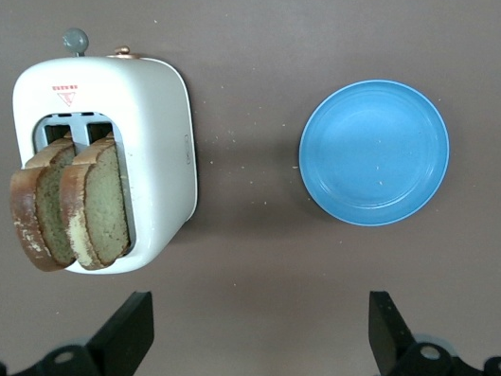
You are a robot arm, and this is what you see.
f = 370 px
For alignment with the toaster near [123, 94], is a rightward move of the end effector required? No
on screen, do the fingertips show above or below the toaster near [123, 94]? Below
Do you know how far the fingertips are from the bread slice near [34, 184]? 0.234 meters
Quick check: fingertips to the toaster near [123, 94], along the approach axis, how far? 0.183 meters
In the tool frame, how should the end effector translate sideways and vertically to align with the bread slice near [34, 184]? Left 0.192 meters / up 0.032 meters
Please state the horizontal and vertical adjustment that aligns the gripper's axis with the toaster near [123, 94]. Left 0.139 meters / up 0.108 meters
